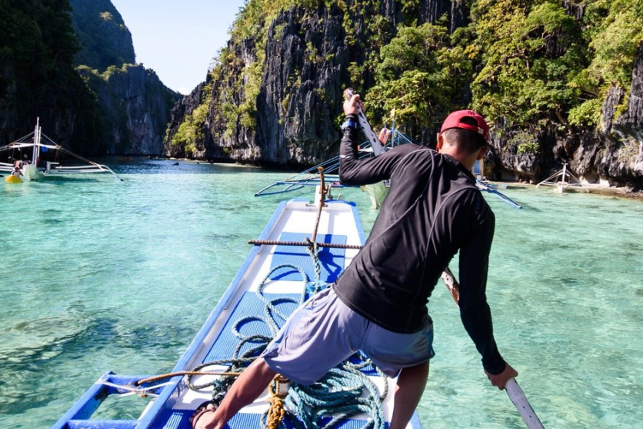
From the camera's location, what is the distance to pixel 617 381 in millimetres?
4663

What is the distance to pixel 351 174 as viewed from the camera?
2.64 meters

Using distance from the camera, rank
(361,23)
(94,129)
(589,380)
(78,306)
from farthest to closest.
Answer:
(94,129)
(361,23)
(78,306)
(589,380)

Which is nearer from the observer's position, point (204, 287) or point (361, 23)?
point (204, 287)

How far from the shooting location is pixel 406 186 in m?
2.20

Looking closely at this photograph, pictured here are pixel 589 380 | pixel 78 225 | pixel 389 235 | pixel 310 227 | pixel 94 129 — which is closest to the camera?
pixel 389 235

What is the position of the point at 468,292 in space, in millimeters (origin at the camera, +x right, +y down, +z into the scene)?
(572, 290, 2079)

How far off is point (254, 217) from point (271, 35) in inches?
1193

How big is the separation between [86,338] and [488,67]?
28271 mm

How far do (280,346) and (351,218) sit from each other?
622cm

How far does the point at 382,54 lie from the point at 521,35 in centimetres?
973

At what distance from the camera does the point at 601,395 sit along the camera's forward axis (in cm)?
442

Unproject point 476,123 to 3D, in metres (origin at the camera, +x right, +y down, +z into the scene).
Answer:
(0.69, -0.41, 2.30)

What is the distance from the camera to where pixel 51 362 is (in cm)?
496

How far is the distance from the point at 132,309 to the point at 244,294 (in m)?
2.04

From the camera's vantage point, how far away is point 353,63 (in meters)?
37.4

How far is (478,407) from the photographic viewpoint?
4.28 meters

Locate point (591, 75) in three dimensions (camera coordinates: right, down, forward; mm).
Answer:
(13075, -6770, 24566)

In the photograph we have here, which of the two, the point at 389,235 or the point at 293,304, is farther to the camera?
the point at 293,304

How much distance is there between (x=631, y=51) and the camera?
2098 centimetres

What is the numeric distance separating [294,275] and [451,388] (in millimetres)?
1937

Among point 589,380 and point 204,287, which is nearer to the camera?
point 589,380

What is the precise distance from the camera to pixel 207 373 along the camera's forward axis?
3.16 meters
